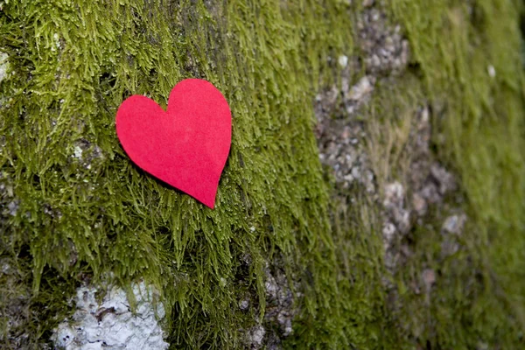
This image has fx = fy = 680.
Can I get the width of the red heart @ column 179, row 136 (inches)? 1.7 in
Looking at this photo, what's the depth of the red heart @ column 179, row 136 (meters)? 0.255 m
